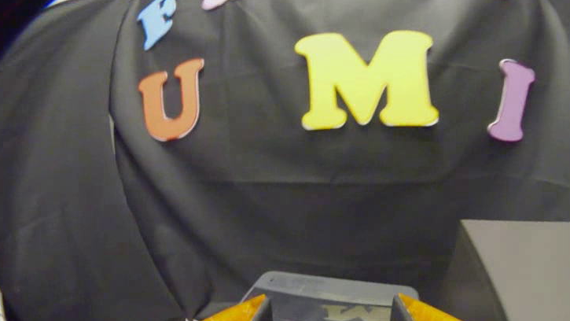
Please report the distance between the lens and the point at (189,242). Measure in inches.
Maybe 25.1in.
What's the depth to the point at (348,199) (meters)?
0.468m, roughly.
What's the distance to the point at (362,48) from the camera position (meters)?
Around 0.394m.
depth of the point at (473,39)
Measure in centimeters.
Roughly 32.1cm.
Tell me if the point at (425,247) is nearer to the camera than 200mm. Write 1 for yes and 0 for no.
0
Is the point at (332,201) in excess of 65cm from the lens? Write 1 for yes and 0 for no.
0
